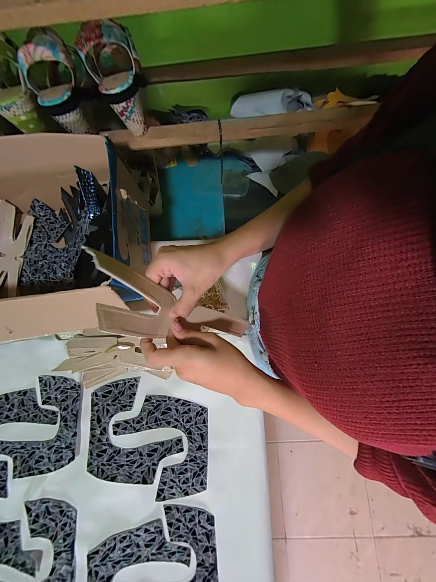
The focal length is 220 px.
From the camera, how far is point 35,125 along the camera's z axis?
1.304ft

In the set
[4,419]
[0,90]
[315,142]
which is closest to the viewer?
[0,90]

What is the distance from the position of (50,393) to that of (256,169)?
781 mm

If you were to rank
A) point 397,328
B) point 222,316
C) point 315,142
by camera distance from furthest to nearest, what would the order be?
1. point 315,142
2. point 222,316
3. point 397,328

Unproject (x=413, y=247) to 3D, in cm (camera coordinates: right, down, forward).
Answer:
(12.2, -2.8, 13.7)

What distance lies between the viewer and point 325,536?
3.233ft

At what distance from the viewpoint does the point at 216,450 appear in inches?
17.31

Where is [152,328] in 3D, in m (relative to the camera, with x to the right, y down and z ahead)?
(-0.073, 0.042, 0.245)

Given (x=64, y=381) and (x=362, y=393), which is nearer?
(x=362, y=393)

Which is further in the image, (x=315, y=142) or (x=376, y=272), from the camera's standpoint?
(x=315, y=142)

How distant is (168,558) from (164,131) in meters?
0.814

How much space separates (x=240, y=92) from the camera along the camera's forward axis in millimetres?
663

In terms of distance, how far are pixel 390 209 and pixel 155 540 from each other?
0.630 meters

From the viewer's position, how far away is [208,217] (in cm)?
65.7

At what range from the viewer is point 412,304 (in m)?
0.138

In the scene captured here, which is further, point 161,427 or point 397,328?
point 161,427

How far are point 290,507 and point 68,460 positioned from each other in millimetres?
1093

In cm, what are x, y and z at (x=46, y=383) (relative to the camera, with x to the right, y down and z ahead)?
(-36.4, 19.7, 46.6)

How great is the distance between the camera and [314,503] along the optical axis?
1.020m

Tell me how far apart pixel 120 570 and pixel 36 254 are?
0.640 m

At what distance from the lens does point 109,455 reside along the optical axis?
0.426 m

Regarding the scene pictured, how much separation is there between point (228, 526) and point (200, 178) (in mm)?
841

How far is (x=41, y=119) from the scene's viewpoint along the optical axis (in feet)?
1.313
